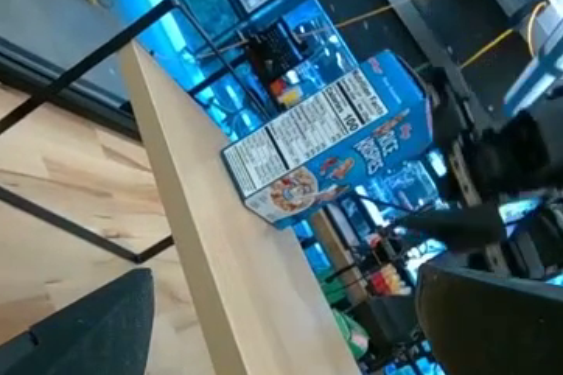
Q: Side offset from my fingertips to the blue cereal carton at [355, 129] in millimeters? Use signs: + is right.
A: +53
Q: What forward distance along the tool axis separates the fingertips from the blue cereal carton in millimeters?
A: 176
